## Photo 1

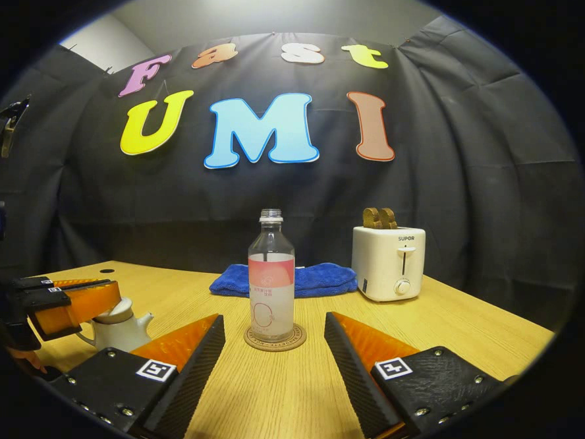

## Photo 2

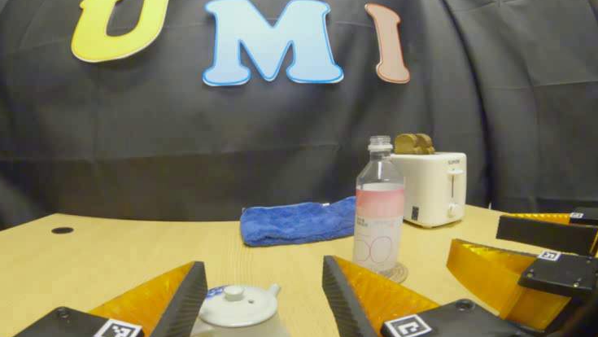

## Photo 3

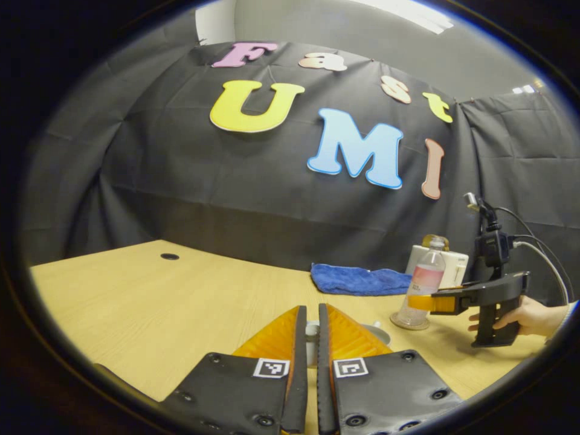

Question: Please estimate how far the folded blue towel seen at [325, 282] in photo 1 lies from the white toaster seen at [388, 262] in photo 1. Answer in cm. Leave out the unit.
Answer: 13.2

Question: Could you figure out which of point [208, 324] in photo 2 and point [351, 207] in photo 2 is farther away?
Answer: point [351, 207] in photo 2

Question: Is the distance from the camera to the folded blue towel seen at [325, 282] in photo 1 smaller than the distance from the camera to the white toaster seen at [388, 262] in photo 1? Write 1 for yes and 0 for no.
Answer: 0

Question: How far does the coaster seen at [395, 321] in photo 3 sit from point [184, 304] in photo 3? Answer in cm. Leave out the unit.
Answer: 39.0

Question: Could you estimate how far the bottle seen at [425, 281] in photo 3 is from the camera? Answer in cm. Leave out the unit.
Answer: 26.4

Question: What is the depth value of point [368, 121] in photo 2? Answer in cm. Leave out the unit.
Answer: 70.2

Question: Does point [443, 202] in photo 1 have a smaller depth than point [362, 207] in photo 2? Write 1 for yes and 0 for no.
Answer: 0

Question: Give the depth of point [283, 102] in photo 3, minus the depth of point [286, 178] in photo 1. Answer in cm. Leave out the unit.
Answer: 11.1

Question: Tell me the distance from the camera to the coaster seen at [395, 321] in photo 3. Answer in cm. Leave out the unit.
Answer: 28.3

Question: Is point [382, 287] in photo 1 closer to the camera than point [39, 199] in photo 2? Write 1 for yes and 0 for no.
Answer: 1

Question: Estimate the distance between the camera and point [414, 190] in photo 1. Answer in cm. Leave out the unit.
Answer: 52.6

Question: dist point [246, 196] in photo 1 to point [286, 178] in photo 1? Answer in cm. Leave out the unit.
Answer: 11.8

